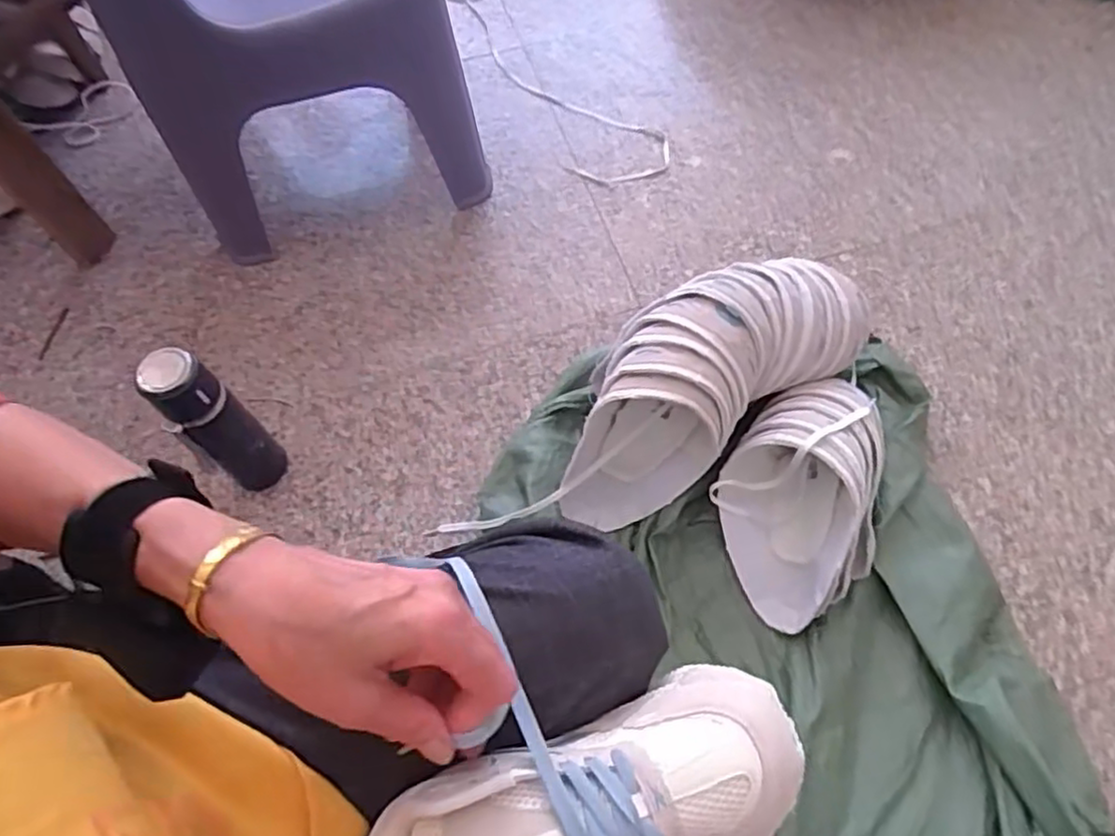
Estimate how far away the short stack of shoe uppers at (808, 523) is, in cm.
76.0
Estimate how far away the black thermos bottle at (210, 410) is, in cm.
76.2
